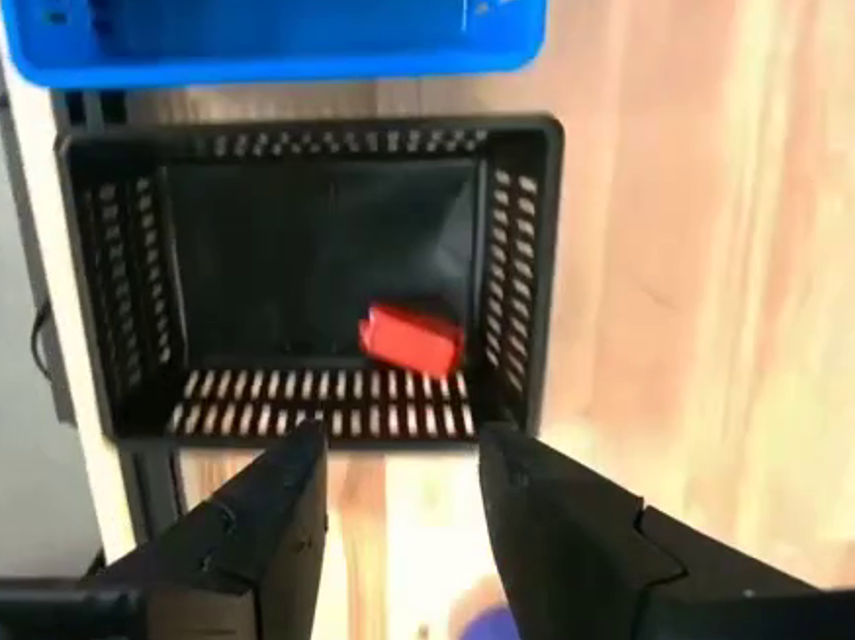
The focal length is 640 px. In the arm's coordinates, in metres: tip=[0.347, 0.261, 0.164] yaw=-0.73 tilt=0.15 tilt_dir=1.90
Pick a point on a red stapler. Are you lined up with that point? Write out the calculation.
Red stapler: at (409, 335)
Going straight down, the gripper lands at: (428, 297)
Error right in the image: about -0.007 m
Error up in the image: about -0.012 m
Image right, in the arm's axes = (cos(yaw), sin(yaw)) = (cos(-0.73), sin(-0.73)) = (0.745, -0.667)
Image up, in the arm's axes = (-sin(yaw), cos(yaw)) = (0.667, 0.745)
Move = error right * image right + error up * image up = -0.007 * (0.745, -0.667) + (-0.012) * (0.667, 0.745) = (-0.013, -0.004) m
New position = tip + move = (0.347, 0.261) + (-0.013, -0.004) = (0.334, 0.257) m
Distance to move = sqrt((-0.013)^2 + (-0.004)^2) = 0.014 m
Lined up (within 0.02 m)? 0.014 < 0.02, so yes
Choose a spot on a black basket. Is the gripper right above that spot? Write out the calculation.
Black basket: at (114, 288)
Going straight down, the gripper lands at: (428, 297)
Error right in the image: about -0.110 m
Error up in the image: about 0.009 m
Image right, in the arm's axes = (cos(yaw), sin(yaw)) = (cos(-0.73), sin(-0.73)) = (0.745, -0.667)
Image up, in the arm's axes = (-sin(yaw), cos(yaw)) = (0.667, 0.745)
Move = error right * image right + error up * image up = -0.110 * (0.745, -0.667) + 0.009 * (0.667, 0.745) = (-0.076, 0.080) m
New position = tip + move = (0.347, 0.261) + (-0.076, 0.080) = (0.271, 0.341) m
Distance to move = sqrt((-0.076)^2 + 0.080^2) = 0.110 m
Lined up (within 0.02 m)? 0.110 >= 0.02, so no
